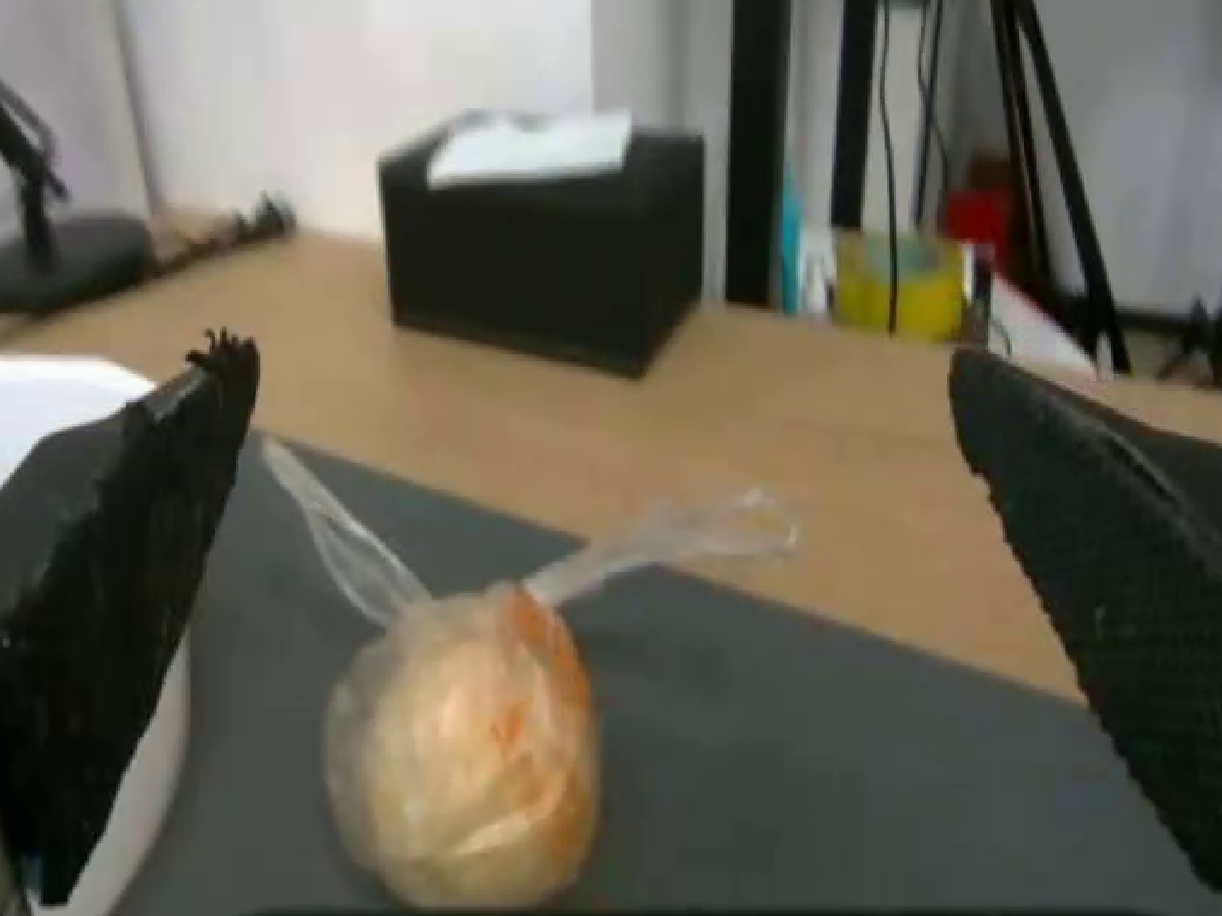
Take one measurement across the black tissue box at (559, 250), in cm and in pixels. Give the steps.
Actual size: about 22.0 cm
Opposite edges: (386, 246), (700, 254)
Apparent size = sqrt((700 - 386)^2 + (254 - 246)^2) = 314 px
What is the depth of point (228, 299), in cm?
67.0
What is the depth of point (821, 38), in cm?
121.5
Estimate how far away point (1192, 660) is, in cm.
7.9
